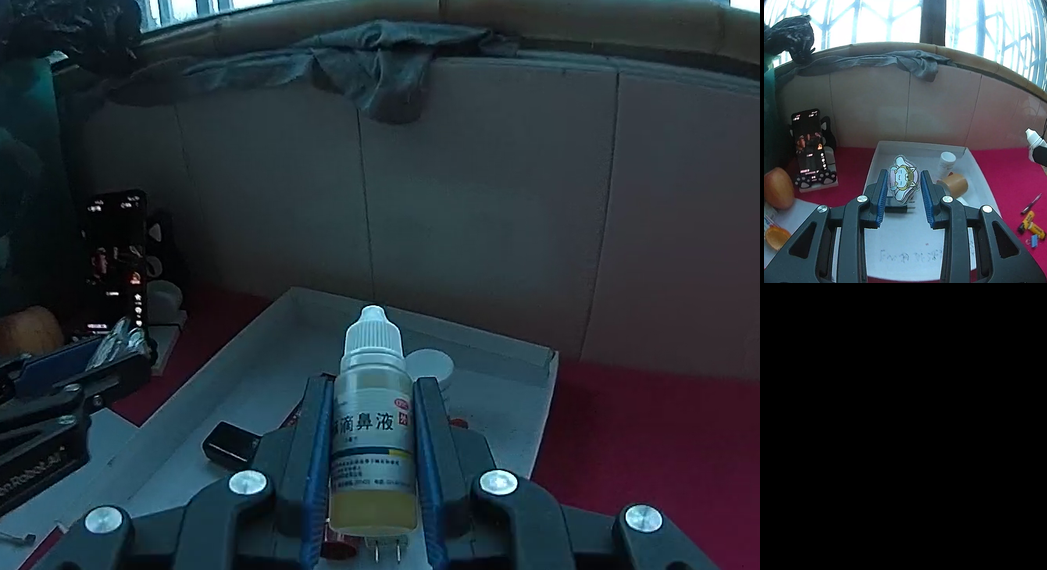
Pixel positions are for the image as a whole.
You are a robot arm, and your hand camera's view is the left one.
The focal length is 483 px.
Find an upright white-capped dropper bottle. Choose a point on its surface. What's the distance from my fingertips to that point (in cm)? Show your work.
Where the fingertips would meet: pixel (375, 398), depth ≈ 12.9 cm
Upright white-capped dropper bottle: pixel (371, 408), depth ≈ 10.6 cm
Ahead = object depth − fingertip depth = 10.6 − 12.9 = -2.3 cm
Right of the fingertips ≈ -0.1 cm
Down from the fingertips ≈ -0.4 cm
Distance = √(ahead² + right² + down²) = √((-2.3)² + (-0.1)² + (-0.4)²) = 2.3 cm
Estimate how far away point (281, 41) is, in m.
0.38
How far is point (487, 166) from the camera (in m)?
0.35
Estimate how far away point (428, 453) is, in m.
0.09
